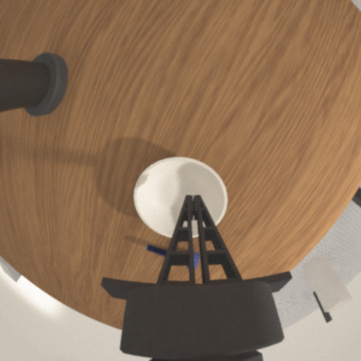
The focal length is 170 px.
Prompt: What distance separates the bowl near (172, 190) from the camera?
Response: I'd estimate 8.0 inches.

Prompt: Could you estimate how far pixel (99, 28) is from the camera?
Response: Close to 5.2 inches.

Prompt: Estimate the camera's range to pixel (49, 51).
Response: The depth is 5.5 inches.

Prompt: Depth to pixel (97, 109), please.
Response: It's 6.9 inches away.

